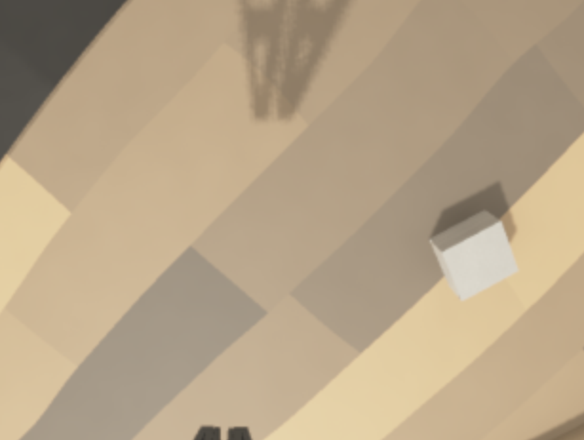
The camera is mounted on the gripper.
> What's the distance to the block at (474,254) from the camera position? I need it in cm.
About 19.7 centimetres
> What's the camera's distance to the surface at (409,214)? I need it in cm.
About 20.7 centimetres
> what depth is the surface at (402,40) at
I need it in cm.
About 18.9 centimetres
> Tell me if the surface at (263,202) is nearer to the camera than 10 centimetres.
No
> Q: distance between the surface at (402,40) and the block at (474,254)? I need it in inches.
About 3.1 inches
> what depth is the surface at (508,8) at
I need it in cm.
About 18.8 centimetres
